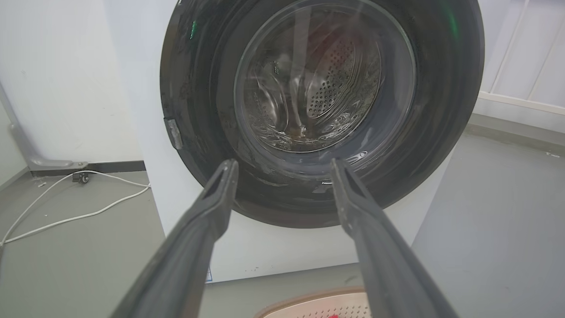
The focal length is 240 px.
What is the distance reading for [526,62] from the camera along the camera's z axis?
1445 mm

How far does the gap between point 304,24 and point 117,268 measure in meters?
0.786

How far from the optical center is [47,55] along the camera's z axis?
80.7cm

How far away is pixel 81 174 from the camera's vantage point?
1019 mm

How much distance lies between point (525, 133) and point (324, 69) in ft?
5.882

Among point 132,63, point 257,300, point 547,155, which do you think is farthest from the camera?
point 547,155

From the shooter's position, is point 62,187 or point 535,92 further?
point 535,92

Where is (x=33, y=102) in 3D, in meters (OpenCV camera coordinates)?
(-0.950, -0.214, 0.878)

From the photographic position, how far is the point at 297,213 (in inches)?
18.82

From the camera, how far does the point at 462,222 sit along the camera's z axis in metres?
0.821

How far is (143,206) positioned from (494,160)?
168.1cm

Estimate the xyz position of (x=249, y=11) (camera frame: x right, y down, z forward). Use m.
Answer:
(-0.044, -0.197, 0.309)

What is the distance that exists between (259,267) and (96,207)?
0.706 metres

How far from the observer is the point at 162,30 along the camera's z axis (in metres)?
0.314

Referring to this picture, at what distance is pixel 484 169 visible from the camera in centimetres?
112.1

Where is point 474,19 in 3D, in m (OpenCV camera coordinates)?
(0.277, -0.201, 0.315)

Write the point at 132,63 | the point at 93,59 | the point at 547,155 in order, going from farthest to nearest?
the point at 547,155
the point at 93,59
the point at 132,63

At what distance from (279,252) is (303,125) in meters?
0.316

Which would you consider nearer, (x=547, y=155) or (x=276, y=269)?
(x=276, y=269)

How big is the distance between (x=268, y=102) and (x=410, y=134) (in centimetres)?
27.2

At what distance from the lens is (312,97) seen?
45.7cm

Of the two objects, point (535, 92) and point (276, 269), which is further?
point (535, 92)

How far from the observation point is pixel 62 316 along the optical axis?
55.8cm
